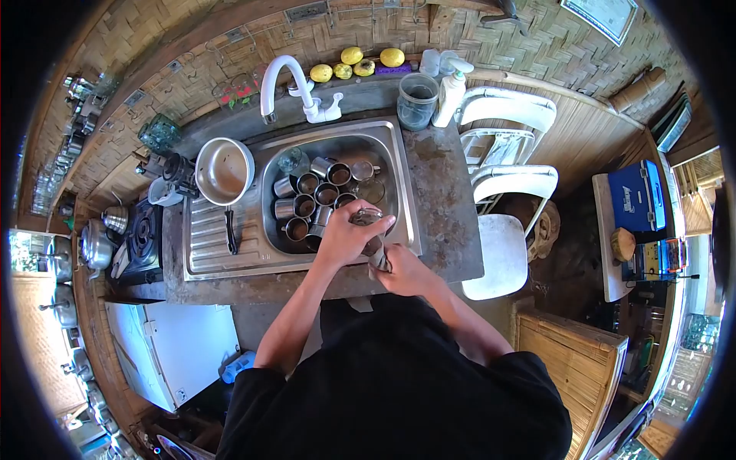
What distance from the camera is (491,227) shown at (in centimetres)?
99.5

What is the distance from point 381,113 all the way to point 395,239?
367 mm

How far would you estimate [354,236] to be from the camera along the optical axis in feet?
1.169

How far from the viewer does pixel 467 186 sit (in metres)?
0.574

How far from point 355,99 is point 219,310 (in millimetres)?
1430

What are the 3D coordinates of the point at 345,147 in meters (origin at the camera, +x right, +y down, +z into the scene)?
(-0.073, -0.278, 0.659)

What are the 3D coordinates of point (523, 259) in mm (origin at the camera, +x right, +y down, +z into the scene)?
(720, 89, 945)

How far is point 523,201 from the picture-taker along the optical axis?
47.56 inches

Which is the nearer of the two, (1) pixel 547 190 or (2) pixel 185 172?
(2) pixel 185 172

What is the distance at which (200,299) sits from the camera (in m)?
0.574

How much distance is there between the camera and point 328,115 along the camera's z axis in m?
0.518

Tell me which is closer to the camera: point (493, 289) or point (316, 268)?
point (316, 268)

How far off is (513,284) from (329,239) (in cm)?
94.2

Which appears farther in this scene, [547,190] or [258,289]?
[547,190]

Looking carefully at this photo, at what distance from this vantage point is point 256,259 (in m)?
0.589

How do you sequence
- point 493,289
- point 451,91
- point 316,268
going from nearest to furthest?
point 316,268 → point 451,91 → point 493,289

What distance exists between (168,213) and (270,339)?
677 mm

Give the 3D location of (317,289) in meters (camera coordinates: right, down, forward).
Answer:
(-0.084, 0.078, 0.361)

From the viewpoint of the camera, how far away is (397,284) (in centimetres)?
37.3

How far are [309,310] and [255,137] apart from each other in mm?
574

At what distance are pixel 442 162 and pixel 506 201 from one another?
947mm

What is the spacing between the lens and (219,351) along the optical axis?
110.8cm

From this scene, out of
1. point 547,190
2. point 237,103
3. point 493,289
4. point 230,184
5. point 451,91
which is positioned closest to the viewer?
point 451,91
